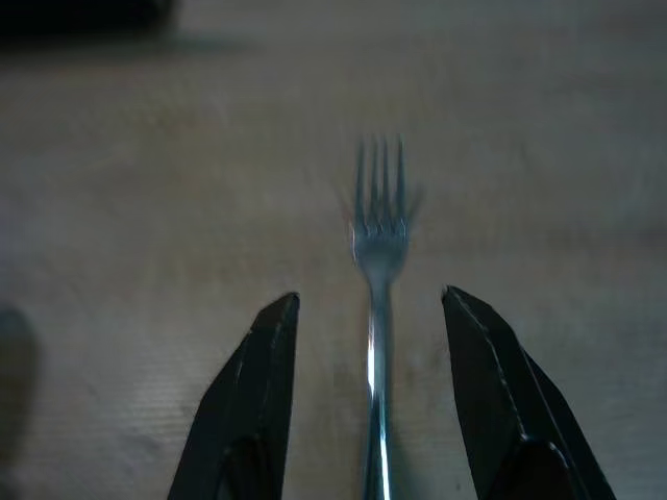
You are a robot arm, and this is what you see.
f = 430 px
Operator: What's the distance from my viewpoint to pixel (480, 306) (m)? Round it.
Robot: Depth: 0.09 m.
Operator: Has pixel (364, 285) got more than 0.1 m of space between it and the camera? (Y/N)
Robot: Y
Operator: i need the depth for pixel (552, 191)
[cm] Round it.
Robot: Depth: 19 cm.
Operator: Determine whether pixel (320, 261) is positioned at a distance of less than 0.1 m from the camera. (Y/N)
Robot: N
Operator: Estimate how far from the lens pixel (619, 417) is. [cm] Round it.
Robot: 13 cm from the camera.
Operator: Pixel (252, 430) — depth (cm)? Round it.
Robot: Its depth is about 7 cm.
